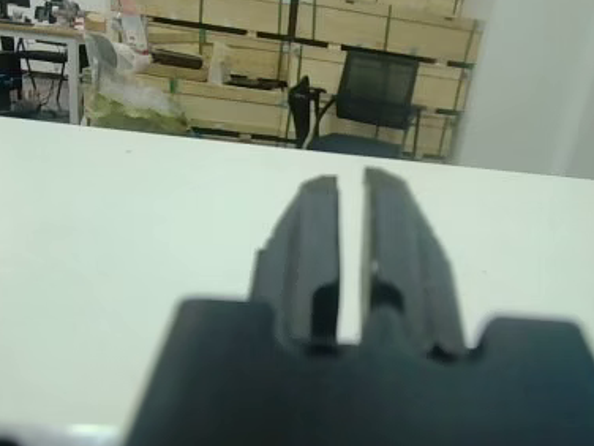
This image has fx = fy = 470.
**Question:** Find the distance between the point at (7, 306) and the camera. Use a full sentence.
**Answer:** The camera sees the point at (7, 306) at a depth of 0.26 metres.

**Question:** how about the chair at (373, 102), is it farther than 5 metres from the camera
Reply YES or NO.
**Answer:** NO

**Question:** Find the distance between the point at (386, 339) and the camera. Tell me briefly.
**Answer:** The scene depth at the point at (386, 339) is 0.06 metres.

**Question:** Estimate the true distance between the point at (386, 339) and the chair at (373, 102). Use a full sentence.
**Answer:** A straight line from the point at (386, 339) to the chair at (373, 102) would be 2.68 metres long.

**Question:** Relative to the camera, is the point at (582, 26) farther off than the point at (294, 56)? Reply YES or NO.
**Answer:** NO

**Question:** What's the depth of the point at (206, 73) in this frame? Use a full sentence.
**Answer:** Measured from the camera, the point at (206, 73) is 3.12 metres away.

